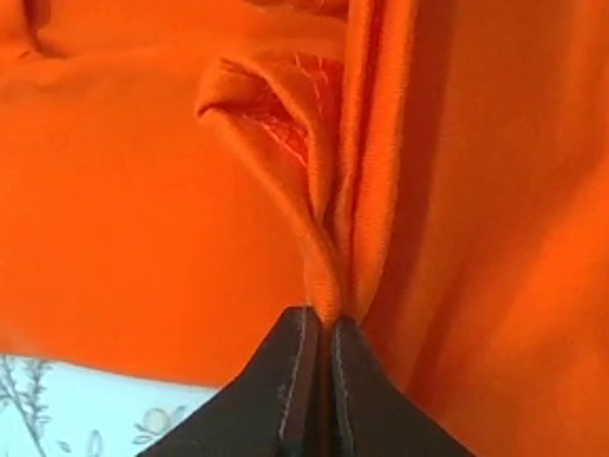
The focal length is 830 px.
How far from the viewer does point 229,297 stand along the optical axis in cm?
22.9

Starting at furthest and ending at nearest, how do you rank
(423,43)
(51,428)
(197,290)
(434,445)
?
1. (51,428)
2. (197,290)
3. (423,43)
4. (434,445)

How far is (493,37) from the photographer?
0.183 metres

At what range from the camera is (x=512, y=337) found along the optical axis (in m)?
0.185

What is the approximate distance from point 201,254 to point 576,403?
106 millimetres

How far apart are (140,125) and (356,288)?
10.5 cm

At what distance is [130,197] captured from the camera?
239 millimetres

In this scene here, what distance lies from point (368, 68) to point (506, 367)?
7.3 centimetres

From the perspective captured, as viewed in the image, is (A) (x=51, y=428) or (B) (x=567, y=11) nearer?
(B) (x=567, y=11)

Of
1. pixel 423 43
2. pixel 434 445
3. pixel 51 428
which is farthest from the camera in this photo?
pixel 51 428

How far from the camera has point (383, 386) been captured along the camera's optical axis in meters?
0.105

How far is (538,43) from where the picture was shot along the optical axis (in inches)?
7.29

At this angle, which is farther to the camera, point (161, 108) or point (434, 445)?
point (161, 108)

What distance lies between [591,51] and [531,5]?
1.7cm

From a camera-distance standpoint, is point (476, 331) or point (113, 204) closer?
point (476, 331)

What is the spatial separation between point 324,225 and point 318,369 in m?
0.048

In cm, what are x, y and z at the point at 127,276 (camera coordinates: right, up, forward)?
(-5.0, -1.4, 23.9)

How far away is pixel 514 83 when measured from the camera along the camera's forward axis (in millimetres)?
184

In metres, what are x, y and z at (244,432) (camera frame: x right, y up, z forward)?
(-0.006, -0.022, 0.089)

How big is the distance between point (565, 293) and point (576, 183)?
25 millimetres

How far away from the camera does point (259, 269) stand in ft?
0.741

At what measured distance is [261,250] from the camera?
226 millimetres

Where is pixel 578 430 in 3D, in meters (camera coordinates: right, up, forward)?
(0.061, -0.045, 0.183)
